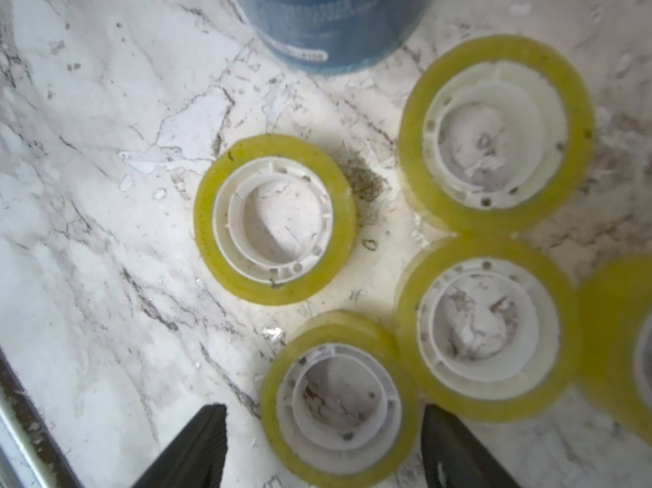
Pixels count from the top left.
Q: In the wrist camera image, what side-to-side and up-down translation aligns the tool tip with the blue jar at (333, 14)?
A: Right by 0.004 m, up by 0.100 m.
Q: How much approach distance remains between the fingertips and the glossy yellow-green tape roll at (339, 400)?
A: 0.012 m.
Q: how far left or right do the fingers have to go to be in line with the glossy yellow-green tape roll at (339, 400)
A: Right by 0.008 m.
